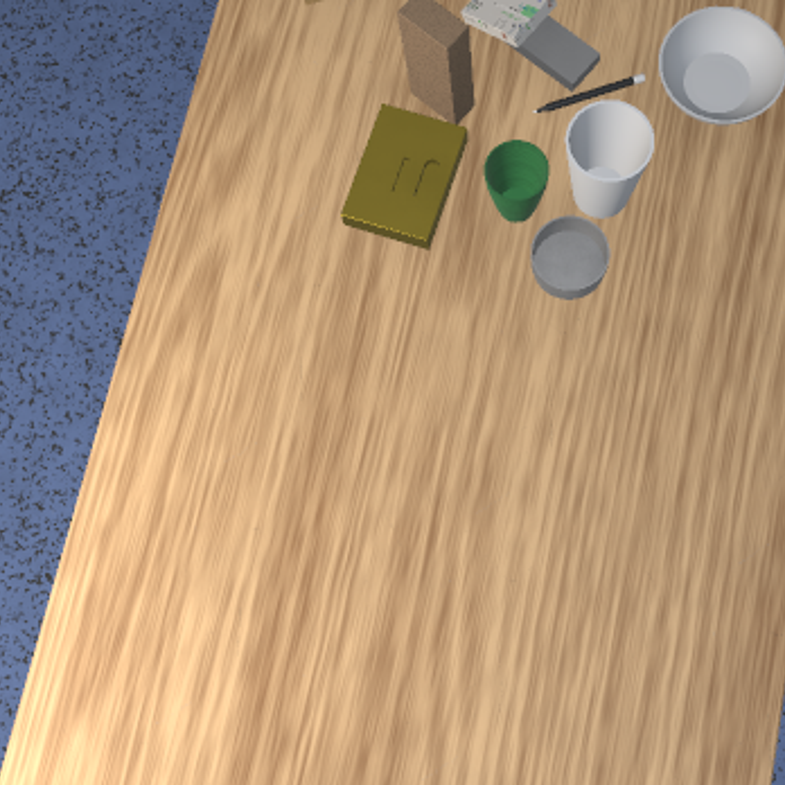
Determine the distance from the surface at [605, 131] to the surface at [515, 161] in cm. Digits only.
8.8

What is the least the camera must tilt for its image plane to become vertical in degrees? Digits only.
74

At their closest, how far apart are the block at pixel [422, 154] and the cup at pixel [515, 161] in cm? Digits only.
4.3

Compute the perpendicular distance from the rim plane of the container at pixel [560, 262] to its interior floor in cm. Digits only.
2.9

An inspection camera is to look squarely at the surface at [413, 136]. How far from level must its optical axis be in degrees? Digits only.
90

